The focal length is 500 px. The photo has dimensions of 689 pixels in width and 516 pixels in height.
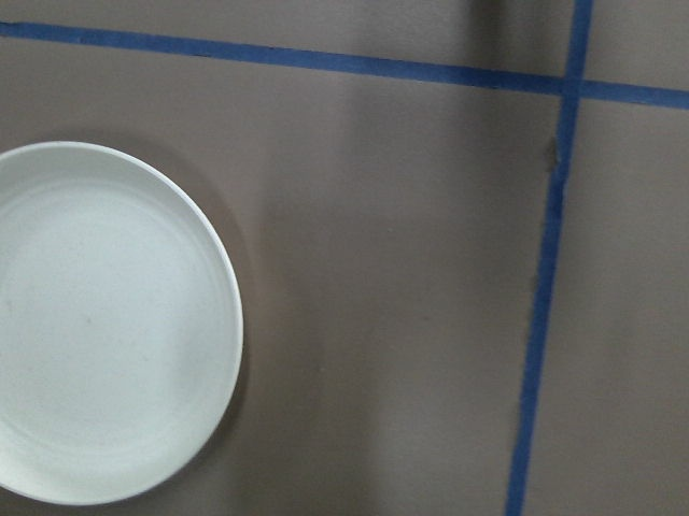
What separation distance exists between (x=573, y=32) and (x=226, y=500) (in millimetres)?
337

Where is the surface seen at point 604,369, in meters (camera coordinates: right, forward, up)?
(0.145, 0.279, -0.064)

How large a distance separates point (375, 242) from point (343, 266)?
0.075 ft

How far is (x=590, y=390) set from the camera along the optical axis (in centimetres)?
28.1

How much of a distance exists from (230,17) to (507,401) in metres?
0.273

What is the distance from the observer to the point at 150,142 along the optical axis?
29.7 cm

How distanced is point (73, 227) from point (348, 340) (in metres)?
0.175

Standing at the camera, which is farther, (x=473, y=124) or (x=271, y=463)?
(x=271, y=463)

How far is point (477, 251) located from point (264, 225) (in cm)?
12.4

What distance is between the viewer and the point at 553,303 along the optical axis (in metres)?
0.280

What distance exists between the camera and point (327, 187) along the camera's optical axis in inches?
11.33

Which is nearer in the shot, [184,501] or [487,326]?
[487,326]

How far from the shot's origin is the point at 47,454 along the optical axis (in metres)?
0.295

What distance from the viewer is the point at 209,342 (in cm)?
29.0

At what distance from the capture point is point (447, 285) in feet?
0.934

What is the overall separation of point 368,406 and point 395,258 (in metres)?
0.089

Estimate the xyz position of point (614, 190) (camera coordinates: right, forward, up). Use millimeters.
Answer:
(148, 274, 36)

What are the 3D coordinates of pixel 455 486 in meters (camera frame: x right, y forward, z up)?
(0.064, 0.289, -0.134)

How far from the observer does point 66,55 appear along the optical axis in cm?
29.7

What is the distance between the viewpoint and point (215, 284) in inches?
11.26
